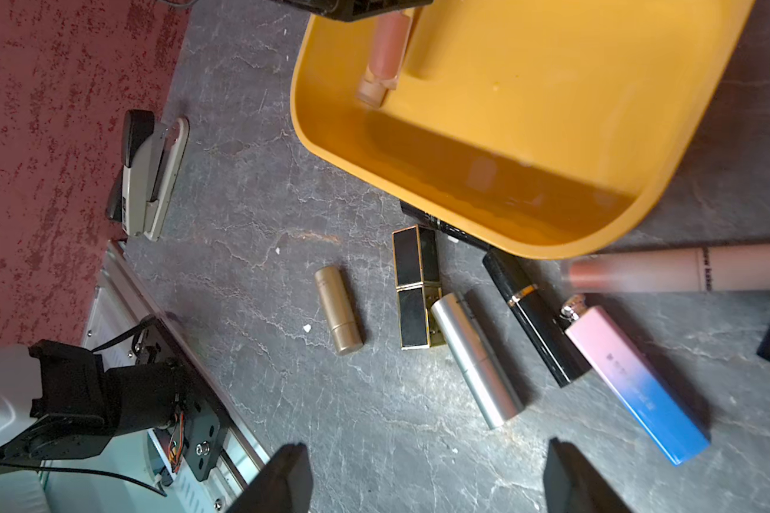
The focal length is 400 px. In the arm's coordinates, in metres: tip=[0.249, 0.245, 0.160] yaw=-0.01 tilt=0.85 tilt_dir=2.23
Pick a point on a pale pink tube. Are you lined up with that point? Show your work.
Pale pink tube: pixel (386, 57)
Spot straight below the gripper: (583, 385)
Error right in the image: about -0.107 m
Error up in the image: about 0.198 m
Image right, in the arm's axes = (cos(yaw), sin(yaw)) = (cos(-0.01), sin(-0.01)) = (1.000, -0.010)
Image up, in the arm's axes = (-sin(yaw), cos(yaw)) = (0.010, 1.000)
Move = error right * image right + error up * image up = -0.107 * (1.000, -0.010) + 0.198 * (0.010, 1.000) = (-0.105, 0.199) m
New position = tip + move = (0.249, 0.245) + (-0.105, 0.199) = (0.144, 0.444) m
Distance to move = sqrt((-0.105)^2 + 0.199^2) = 0.225 m
Lined up (within 0.02 m)? 0.225 >= 0.02, so no
